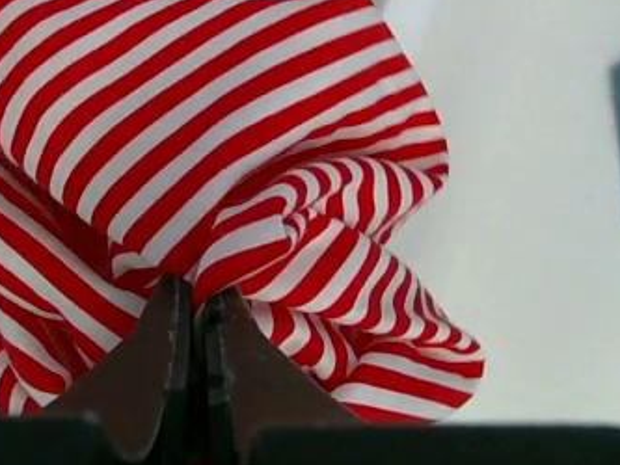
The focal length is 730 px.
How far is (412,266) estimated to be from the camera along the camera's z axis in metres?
0.428

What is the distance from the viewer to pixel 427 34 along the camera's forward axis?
1.391 ft

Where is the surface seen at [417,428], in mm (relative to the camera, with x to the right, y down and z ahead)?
(6, 11, 41)

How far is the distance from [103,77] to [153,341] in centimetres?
7.6

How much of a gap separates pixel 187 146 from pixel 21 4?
0.051m

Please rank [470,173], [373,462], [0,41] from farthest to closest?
[470,173], [0,41], [373,462]

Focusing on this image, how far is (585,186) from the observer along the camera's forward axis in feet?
1.531

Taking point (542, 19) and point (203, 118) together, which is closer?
point (203, 118)

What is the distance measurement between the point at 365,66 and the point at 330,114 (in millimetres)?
15

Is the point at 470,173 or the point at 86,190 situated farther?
the point at 470,173

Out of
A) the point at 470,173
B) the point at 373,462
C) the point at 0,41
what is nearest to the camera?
the point at 373,462

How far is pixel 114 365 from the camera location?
9.1cm

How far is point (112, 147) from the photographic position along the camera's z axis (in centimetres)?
15.5

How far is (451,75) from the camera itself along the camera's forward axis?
1.415 feet

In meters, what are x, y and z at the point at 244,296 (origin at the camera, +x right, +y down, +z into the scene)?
(-0.013, 0.013, 0.145)

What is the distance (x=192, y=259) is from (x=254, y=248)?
0.014 meters

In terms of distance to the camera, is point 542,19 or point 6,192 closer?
point 6,192

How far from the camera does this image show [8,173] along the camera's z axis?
170 millimetres

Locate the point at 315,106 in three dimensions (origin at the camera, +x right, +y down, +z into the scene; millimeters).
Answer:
(1, -28, 163)

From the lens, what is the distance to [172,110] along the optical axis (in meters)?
0.156

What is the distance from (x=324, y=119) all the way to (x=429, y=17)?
10.40 inches

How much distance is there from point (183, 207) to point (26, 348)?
54 mm

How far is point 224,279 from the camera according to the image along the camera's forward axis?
14.4cm
